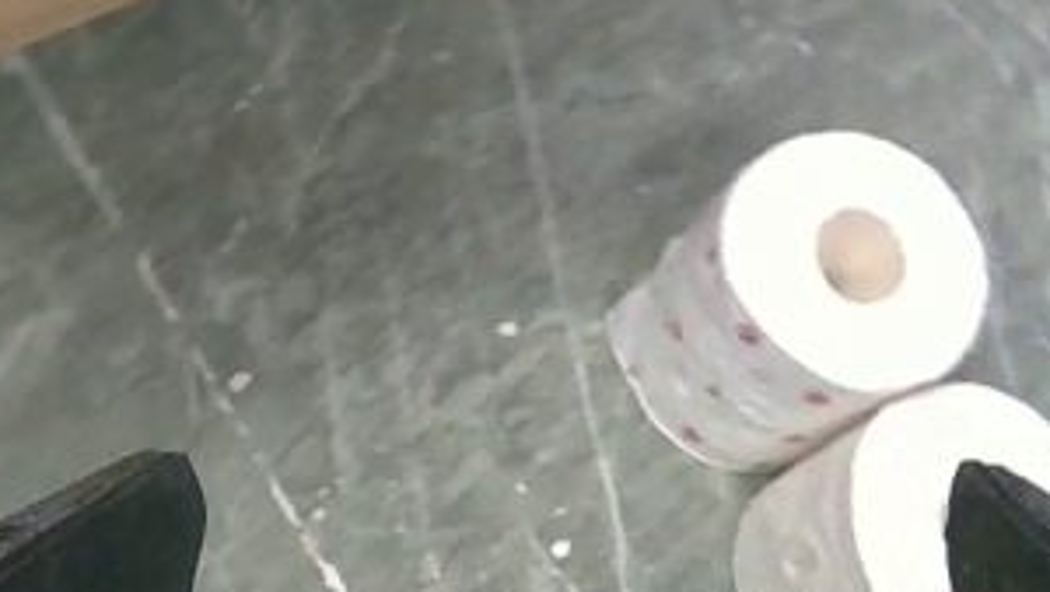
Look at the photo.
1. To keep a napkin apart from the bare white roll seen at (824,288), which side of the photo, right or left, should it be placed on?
left
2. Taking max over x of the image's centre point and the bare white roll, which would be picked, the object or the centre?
the object
